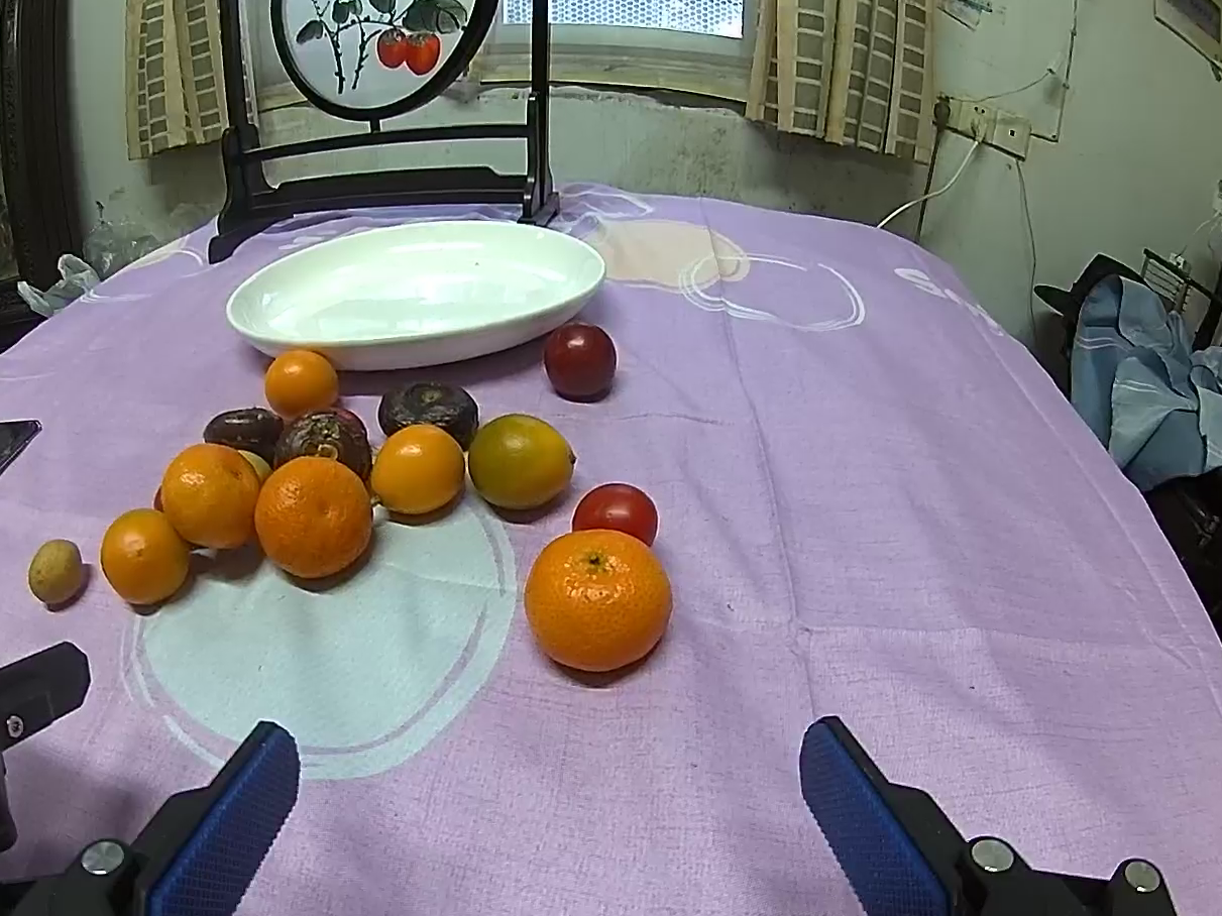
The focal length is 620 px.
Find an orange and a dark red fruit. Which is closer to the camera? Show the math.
Orange: pixel (596, 587), depth: about 17.8 cm
Dark red fruit: pixel (579, 355), depth: about 30.2 cm
Comparison: 17.8 < 30.2
Closer to the camera: orange
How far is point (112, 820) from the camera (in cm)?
14.5
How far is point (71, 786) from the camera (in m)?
0.150
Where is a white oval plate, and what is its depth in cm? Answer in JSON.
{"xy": [423, 292], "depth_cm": 42.2}
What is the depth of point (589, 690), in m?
0.192
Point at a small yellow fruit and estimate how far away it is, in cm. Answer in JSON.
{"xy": [58, 578], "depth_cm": 19.9}
